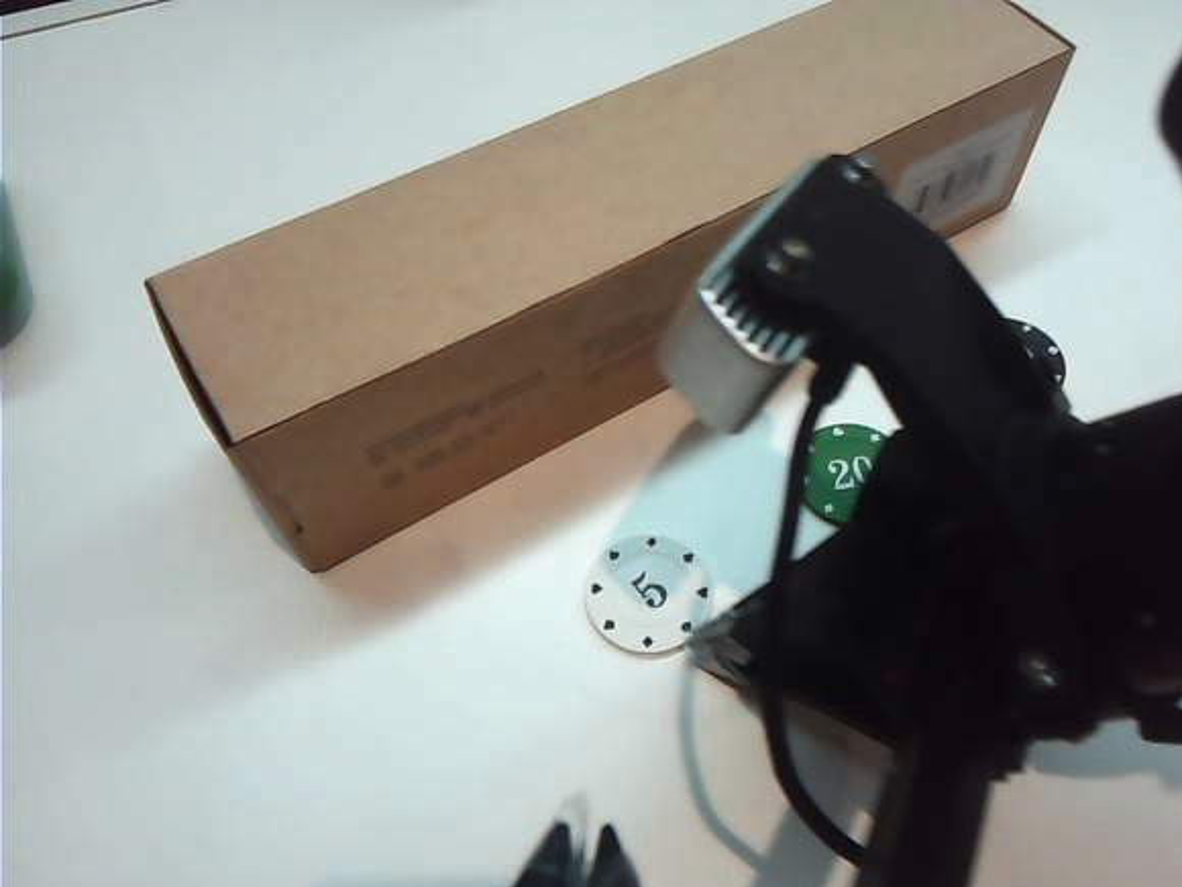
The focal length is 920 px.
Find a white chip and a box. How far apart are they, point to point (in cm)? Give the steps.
White chip: at (649, 586), depth ≈ 28.0 cm
Box: at (382, 351), depth ≈ 23.7 cm
Difference in the image plane ≈ 9.3 cm
Depth difference = 28.0 − 23.7 = 4.3 cm
Distance = √(difference in the image plane² + depth difference²) = √(9.3² + 4.3²) = 10.2 cm
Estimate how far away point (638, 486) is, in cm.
29.6
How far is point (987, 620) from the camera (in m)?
0.18
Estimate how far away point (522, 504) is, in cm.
29.2
